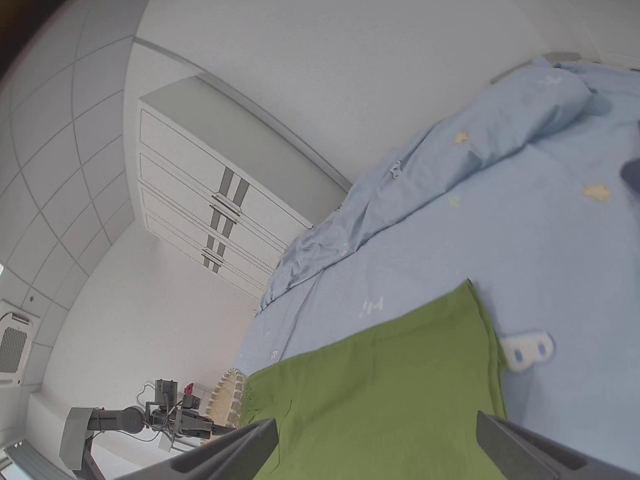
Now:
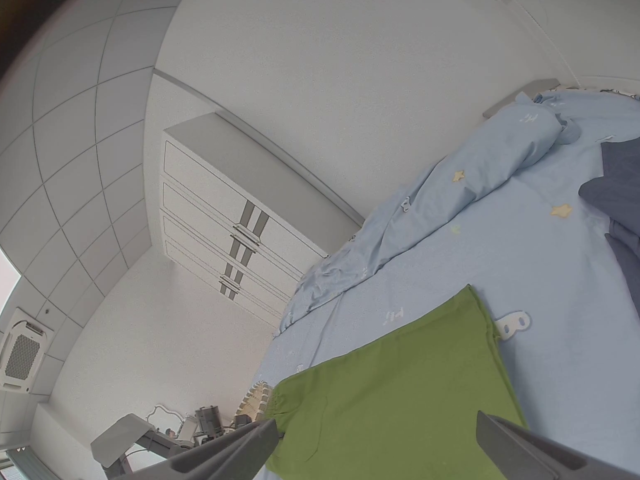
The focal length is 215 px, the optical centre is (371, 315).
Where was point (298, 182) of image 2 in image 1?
[282, 147]
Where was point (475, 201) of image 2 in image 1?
[481, 169]
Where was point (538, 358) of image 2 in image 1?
[559, 409]
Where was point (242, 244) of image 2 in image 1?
[222, 214]
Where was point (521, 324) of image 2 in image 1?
[540, 353]
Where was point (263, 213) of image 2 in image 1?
[243, 181]
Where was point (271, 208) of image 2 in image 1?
[252, 176]
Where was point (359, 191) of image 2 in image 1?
[350, 157]
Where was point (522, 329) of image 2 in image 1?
[543, 361]
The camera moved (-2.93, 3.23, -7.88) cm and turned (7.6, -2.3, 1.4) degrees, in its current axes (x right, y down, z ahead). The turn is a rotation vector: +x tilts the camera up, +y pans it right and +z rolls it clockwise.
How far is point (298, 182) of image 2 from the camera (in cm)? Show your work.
Match in image 1: (282, 147)
Lens distortion: too large to triangulate
Depth by eye ≈ 141.9 cm
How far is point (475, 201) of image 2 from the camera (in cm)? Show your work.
Match in image 1: (481, 169)
Lens distortion: too large to triangulate
Depth by eye ≈ 42.6 cm
